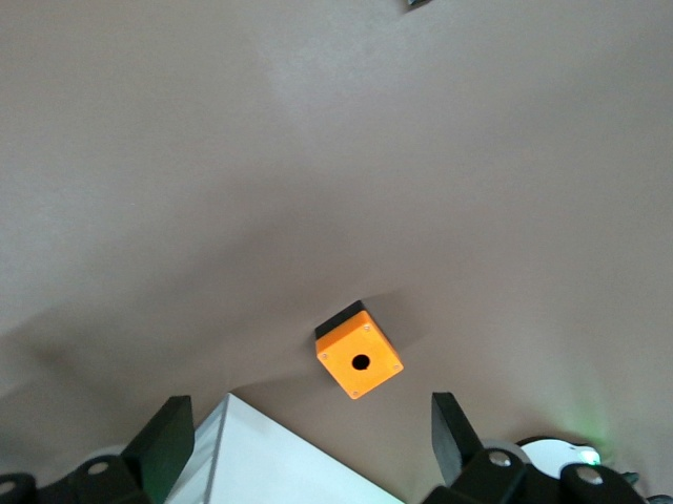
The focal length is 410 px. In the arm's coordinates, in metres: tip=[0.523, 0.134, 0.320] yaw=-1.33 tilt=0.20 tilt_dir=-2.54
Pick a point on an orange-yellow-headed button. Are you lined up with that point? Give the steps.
Orange-yellow-headed button: at (353, 349)
Where the gripper would land: (306, 223)
Offset right in the image ≈ 0.048 m
Offset up in the image ≈ -0.134 m
Image right, in the arm's axes = (cos(yaw), sin(yaw)) = (cos(-1.33), sin(-1.33)) = (0.238, -0.971)
Image up, in the arm's axes = (-sin(yaw), cos(yaw)) = (0.971, 0.238)
Move = offset right × image right + offset up × image up = 0.048 × (0.238, -0.971) + (-0.134) × (0.971, 0.238) = (-0.119, -0.079) m
Target = tip + move = (0.523, 0.134) + (-0.119, -0.079) = (0.404, 0.055) m
Length of the move = √((-0.119)² + (-0.079)²) = 0.143 m
Lined up (within 0.02 m)? 0.143 ≥ 0.02, so no
